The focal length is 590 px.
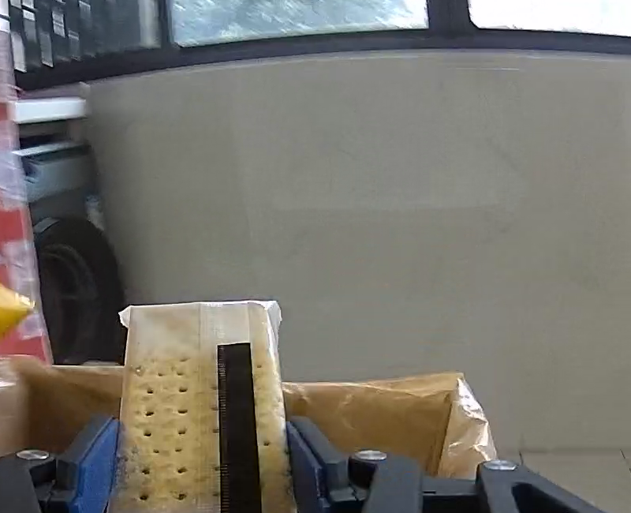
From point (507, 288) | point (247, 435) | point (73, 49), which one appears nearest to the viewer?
point (247, 435)

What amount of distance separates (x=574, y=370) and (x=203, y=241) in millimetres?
1000

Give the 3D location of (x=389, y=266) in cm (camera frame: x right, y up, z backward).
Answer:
(17.6, -2.2, -139.4)

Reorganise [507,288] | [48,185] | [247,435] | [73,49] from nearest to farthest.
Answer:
[247,435] → [48,185] → [507,288] → [73,49]

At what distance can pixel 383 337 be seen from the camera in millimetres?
1440

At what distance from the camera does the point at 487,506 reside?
80mm

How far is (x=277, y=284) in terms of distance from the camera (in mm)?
1445

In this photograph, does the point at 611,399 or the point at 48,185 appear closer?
the point at 48,185

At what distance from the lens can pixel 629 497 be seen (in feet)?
3.99

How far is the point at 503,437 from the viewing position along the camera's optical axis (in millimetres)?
1458

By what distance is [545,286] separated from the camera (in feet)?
4.43

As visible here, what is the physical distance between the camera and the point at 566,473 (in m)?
1.34

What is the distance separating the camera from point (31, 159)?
3.851 ft

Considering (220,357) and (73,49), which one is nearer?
(220,357)

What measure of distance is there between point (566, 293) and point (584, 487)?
1.562ft

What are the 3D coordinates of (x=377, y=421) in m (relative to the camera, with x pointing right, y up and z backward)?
(0.037, -0.092, -0.324)

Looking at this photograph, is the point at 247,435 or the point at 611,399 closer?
the point at 247,435

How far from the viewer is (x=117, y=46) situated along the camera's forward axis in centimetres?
155.2

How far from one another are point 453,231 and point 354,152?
29.2 centimetres

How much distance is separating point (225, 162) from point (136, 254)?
0.34 m

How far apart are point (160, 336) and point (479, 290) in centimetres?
130.6

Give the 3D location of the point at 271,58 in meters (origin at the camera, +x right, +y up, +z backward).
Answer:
(-0.093, 0.479, -1.368)

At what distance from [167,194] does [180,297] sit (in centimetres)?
26.9
